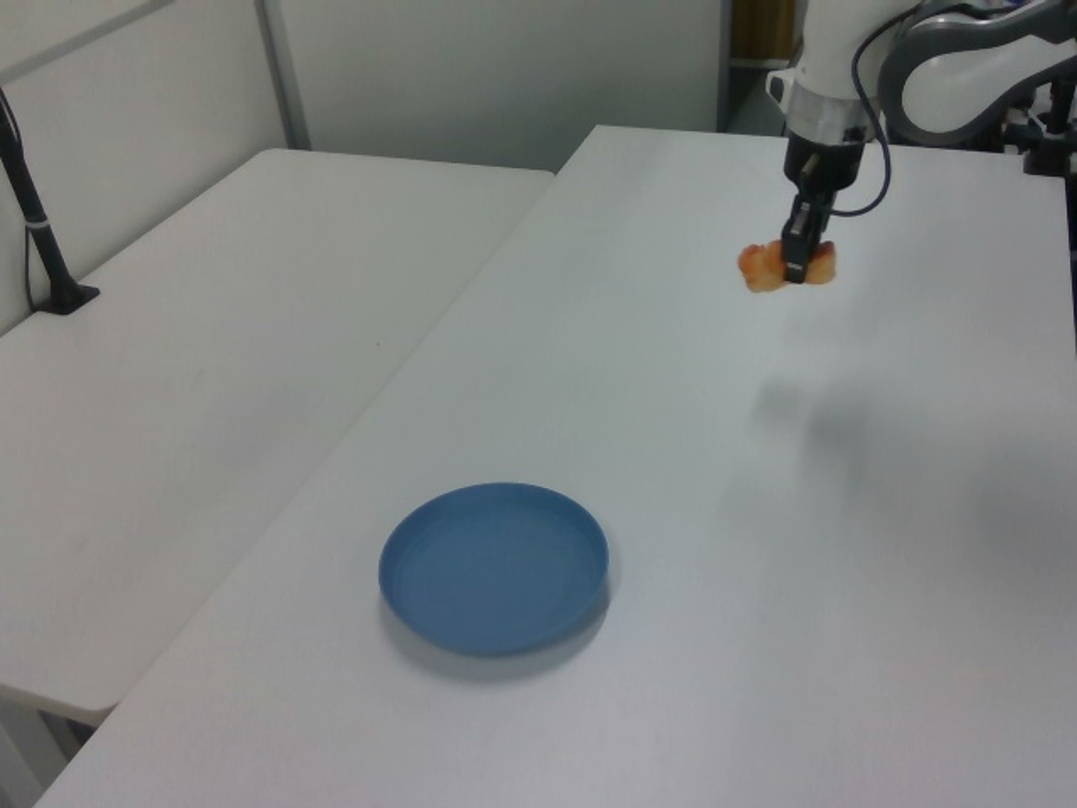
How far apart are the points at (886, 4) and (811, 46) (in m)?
0.074
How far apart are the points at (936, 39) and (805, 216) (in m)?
0.245
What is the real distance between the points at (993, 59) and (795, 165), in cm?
24.1
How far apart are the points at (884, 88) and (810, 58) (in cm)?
10.9
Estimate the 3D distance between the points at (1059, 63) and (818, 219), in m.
0.297
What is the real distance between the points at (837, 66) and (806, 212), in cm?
15.8
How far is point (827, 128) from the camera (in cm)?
98.7
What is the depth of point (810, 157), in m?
1.022
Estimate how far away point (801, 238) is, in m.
1.051
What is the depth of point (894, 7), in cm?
91.1
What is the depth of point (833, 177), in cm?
102.8
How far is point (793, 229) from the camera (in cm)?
105.3
